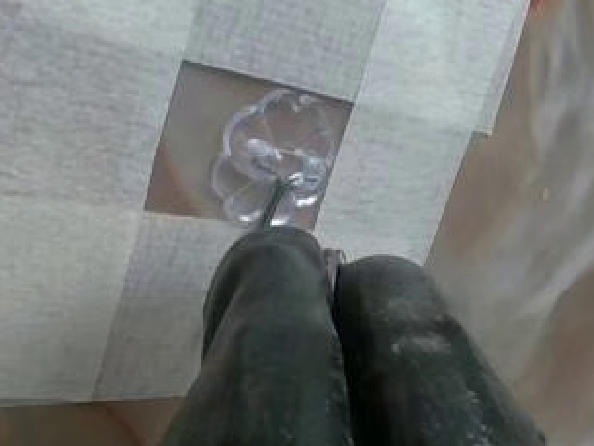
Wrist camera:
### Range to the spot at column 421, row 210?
Close to 15 cm.

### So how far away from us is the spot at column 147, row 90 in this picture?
Depth: 11 cm.

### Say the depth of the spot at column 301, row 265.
Approximately 10 cm.

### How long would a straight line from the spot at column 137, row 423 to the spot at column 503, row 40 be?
My estimate is 9 cm.

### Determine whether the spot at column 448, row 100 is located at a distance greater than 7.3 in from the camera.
No

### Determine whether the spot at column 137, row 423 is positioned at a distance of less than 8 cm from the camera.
No

